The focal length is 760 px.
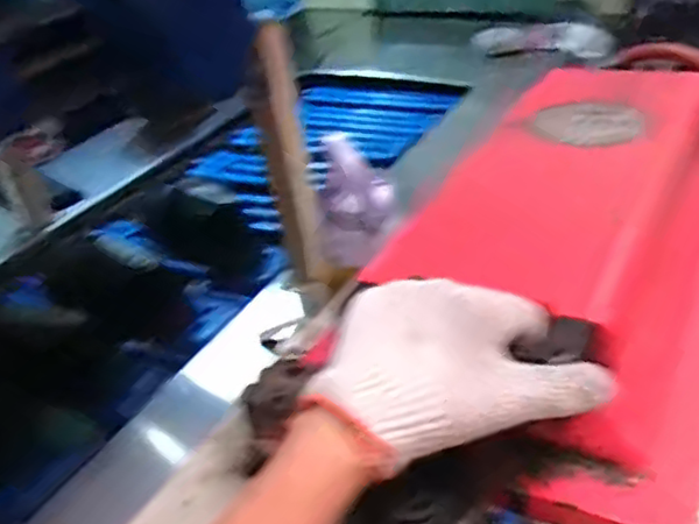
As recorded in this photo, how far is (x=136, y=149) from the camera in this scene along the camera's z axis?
64.11 inches

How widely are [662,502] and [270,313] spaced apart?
0.644 meters

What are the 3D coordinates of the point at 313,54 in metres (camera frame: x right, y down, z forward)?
(-0.092, -0.557, 2.070)

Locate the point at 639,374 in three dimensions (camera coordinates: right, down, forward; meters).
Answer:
(0.177, 0.069, 0.454)

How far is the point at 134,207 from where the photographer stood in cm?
140.2

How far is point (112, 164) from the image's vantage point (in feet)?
5.228

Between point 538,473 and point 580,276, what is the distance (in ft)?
0.404

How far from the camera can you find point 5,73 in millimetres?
669

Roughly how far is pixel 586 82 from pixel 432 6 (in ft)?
5.061

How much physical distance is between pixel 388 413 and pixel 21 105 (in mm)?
536

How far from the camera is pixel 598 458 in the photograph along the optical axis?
1.398 feet

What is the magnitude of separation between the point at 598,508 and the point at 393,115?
45.38 inches

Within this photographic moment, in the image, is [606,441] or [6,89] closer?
[606,441]

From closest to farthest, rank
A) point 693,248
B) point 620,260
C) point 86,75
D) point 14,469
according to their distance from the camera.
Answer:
1. point 620,260
2. point 693,248
3. point 86,75
4. point 14,469

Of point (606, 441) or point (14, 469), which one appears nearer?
point (606, 441)

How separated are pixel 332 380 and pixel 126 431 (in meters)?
0.521

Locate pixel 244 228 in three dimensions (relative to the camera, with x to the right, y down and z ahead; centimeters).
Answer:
(-16.9, -5.3, 125.5)

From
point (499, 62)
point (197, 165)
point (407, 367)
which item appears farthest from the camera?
point (499, 62)

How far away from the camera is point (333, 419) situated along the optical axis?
366 millimetres

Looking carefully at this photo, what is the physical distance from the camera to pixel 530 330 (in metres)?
0.406

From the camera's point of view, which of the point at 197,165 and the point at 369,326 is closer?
the point at 369,326

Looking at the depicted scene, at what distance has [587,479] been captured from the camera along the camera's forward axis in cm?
42.4

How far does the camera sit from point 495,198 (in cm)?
54.5
